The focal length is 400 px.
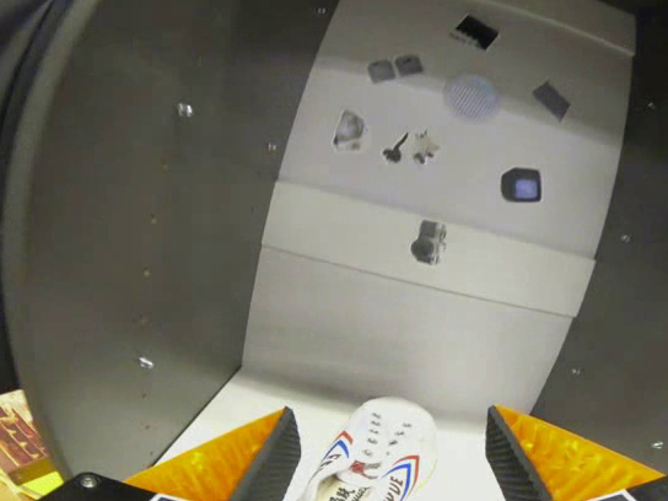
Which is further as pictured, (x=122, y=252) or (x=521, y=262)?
(x=521, y=262)

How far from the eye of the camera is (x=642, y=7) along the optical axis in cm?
27.5

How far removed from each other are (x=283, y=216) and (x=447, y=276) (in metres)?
0.181

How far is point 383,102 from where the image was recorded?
38.2 centimetres

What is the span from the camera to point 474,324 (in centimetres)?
40.1

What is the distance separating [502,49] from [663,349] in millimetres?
377

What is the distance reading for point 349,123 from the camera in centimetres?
38.7

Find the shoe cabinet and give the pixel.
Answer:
(130, 197)

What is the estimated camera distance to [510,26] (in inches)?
13.89

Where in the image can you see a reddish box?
(1, 430)

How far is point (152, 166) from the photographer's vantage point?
18.1cm

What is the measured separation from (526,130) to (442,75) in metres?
0.111

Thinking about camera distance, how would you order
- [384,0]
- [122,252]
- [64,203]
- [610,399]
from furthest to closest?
[384,0] → [610,399] → [122,252] → [64,203]

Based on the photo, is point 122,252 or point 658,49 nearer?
point 122,252

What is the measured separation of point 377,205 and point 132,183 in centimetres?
26.6

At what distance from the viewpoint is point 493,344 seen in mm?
402

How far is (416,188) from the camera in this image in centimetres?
39.1

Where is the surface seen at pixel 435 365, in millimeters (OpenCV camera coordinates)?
(106, 143, 409)

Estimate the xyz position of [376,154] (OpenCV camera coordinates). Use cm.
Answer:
(4.0, -11.0, 39.0)

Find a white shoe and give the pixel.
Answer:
(364, 491)
